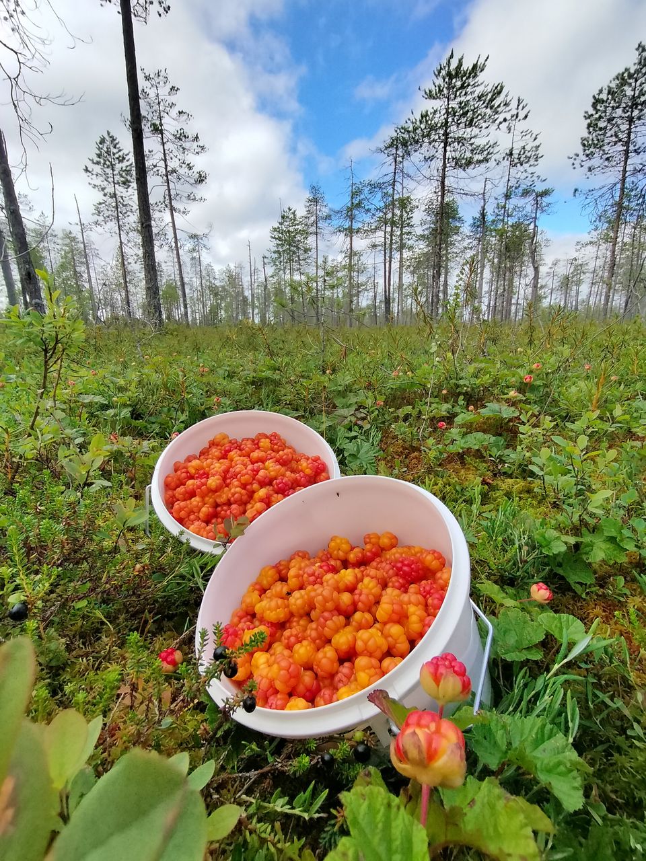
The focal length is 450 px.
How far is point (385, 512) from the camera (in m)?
0.433
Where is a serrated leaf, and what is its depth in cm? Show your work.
Pixel: (531, 753)
Edges: (480, 723), (581, 783)
Size in pixels = √((581 - 480)² + (783 - 723)²) = 117 px
Physical size ≈ 6.4 cm
Distance from the camera = focal length · physical size / size in pixels = 450 · 6.4 / 117 = 24.6 cm
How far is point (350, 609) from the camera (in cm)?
35.9
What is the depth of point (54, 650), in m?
0.302
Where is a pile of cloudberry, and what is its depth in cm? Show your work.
Pixel: (335, 620)
Edges: (227, 675), (443, 562)
Size in pixels = √((443 - 227)² + (675 - 562)²) = 244 px
Physical size ≈ 19.1 cm
Distance from the camera = focal length · physical size / size in pixels = 450 · 19.1 / 244 = 35.2 cm
